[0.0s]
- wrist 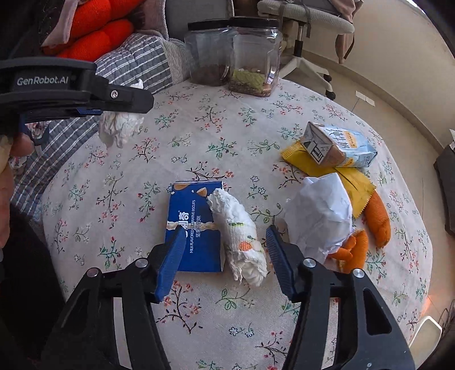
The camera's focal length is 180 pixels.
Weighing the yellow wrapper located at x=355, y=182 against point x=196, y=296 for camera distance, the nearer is point x=196, y=296.
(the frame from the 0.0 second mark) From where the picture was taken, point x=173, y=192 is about 0.18 m away.
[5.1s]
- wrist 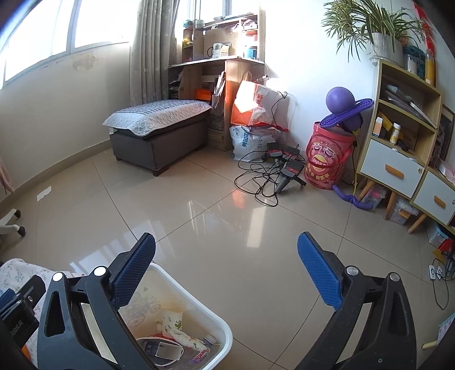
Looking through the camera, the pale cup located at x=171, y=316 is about 0.31 m away.
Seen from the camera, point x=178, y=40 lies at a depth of 1.37 m.
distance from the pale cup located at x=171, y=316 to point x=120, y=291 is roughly 0.37 m
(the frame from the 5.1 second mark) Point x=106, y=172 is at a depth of 1.04 m.
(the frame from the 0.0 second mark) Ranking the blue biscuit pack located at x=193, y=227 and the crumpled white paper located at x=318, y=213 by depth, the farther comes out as the blue biscuit pack.
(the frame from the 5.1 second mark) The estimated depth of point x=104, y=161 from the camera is 1.18 m.
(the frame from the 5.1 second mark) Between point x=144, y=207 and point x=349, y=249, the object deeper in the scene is point x=144, y=207.
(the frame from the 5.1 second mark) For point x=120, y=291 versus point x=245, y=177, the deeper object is point x=245, y=177.
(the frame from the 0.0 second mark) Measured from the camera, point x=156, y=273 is 0.07 m away.
